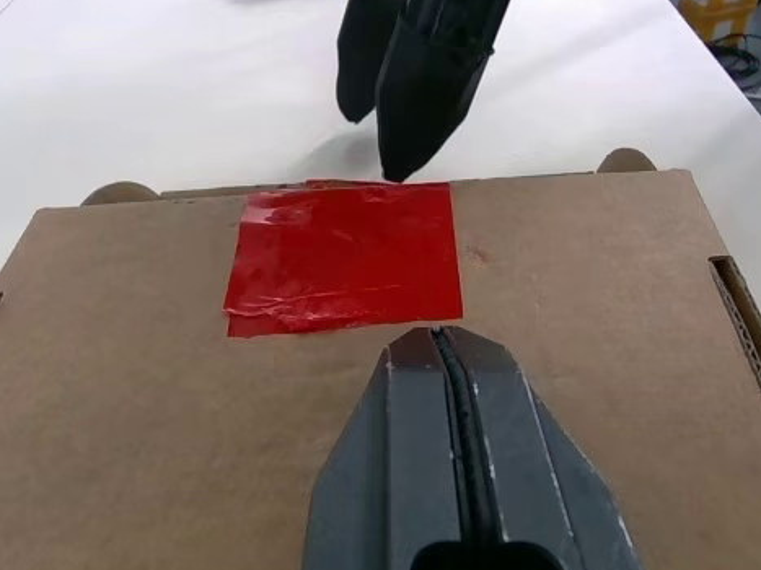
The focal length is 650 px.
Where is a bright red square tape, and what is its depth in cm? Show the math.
Position in the image: (328, 258)
Edges: (233, 266), (454, 248)
Span in pixels = sqrt((454 - 233)**2 + (266 - 248)**2) = 222 px
Physical span ~ 4.3 cm
Depth = focal length * physical span / span in pixels = 650 * 4.3 / 222 = 12.6 cm
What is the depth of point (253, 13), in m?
0.396
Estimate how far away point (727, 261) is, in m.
0.118
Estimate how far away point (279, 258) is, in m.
0.127
